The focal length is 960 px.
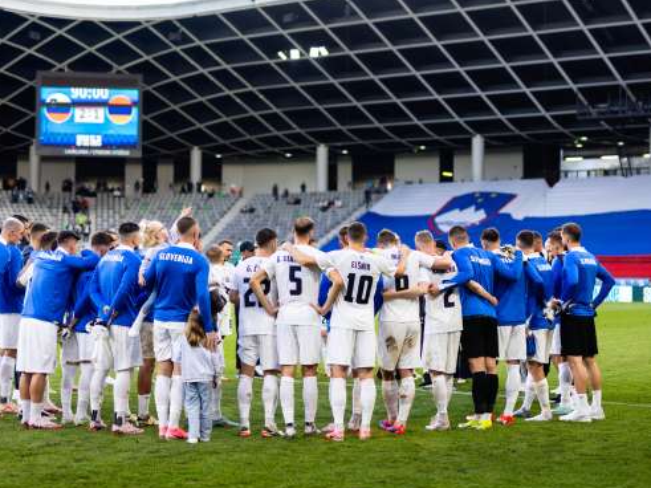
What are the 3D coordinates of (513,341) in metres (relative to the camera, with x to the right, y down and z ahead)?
(2.34, 1.21, 11.88)

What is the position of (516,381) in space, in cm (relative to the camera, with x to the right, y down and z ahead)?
(237, 171, 1188)

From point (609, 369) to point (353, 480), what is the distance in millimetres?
10275

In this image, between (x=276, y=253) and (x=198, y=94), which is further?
(x=198, y=94)

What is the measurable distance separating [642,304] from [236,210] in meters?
38.1

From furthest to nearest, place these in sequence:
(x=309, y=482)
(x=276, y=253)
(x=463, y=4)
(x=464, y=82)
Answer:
(x=464, y=82), (x=463, y=4), (x=276, y=253), (x=309, y=482)

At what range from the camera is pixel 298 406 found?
513 inches

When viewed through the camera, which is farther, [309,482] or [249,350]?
[249,350]

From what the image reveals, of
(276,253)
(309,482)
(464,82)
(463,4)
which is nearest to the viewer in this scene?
(309,482)

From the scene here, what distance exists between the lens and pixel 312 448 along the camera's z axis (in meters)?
9.81

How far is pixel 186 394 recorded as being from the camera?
10139mm

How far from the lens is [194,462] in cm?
903

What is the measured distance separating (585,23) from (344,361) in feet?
138

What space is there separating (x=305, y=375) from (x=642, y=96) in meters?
48.5

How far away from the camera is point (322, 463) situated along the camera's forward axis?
29.5ft

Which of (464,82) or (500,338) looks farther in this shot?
(464,82)

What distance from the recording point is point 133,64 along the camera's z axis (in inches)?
2362

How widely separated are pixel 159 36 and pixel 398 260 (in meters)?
48.2

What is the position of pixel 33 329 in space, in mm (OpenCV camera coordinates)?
(-3323, 975, 11154)

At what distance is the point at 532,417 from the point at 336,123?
53.7m

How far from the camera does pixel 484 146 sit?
2685 inches

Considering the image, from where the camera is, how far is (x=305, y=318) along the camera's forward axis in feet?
34.7

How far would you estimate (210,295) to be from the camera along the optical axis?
10.7 meters
